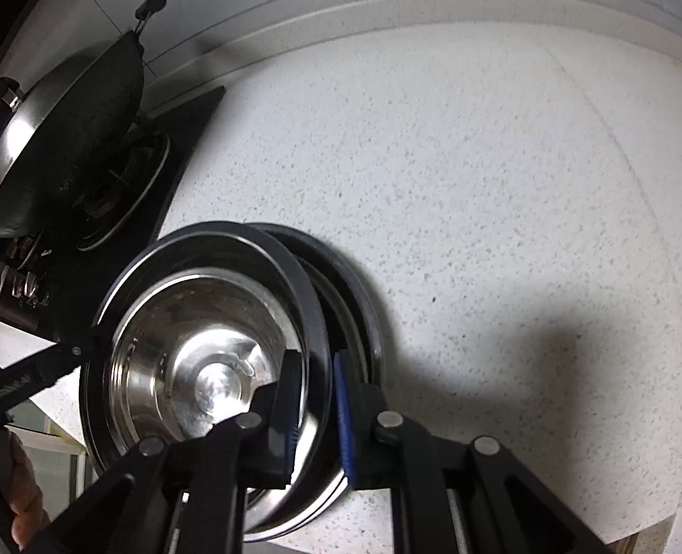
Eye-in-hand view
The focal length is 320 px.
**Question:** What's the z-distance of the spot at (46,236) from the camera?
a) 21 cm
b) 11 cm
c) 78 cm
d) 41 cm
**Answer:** d) 41 cm

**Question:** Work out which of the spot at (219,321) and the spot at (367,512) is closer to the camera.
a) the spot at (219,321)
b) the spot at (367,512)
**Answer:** b) the spot at (367,512)

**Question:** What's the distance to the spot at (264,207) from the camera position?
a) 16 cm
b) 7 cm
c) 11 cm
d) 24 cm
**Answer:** d) 24 cm

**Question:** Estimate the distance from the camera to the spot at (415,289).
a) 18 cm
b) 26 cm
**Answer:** a) 18 cm

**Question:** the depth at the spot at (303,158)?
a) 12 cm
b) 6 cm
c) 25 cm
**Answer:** c) 25 cm

